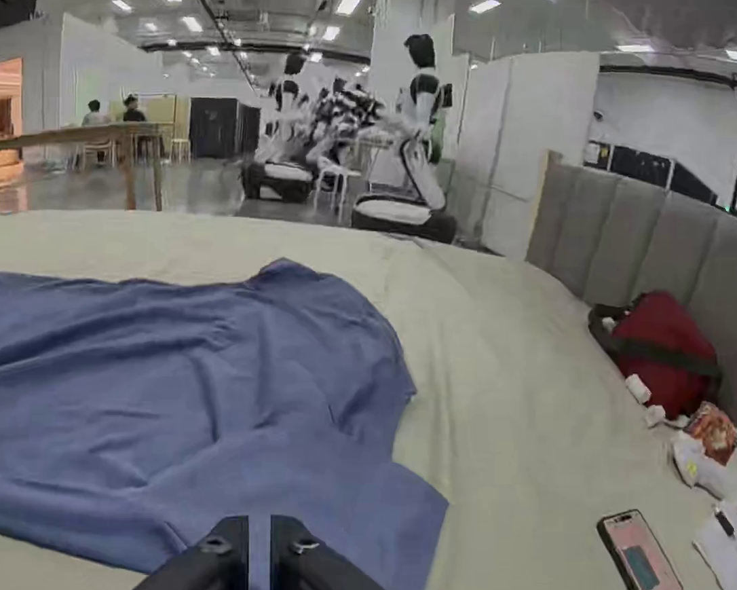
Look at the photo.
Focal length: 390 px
What distance separates the spot at x=558, y=104 from the camera in mm? Leave out the unit.

2514

Which one's further back, the spot at x=39, y=348 or the spot at x=545, y=94?

spot at x=545, y=94

How far apart, point to point, are the spot at x=284, y=477 and the spot at x=545, y=94 in mm? Leave out the unit.

3276

Say the depth of the spot at x=518, y=410. (in mm) Leave out the unit.

442

How far into the scene is the spot at x=93, y=462, counting from the camera in mm? Leave out the unit.

218

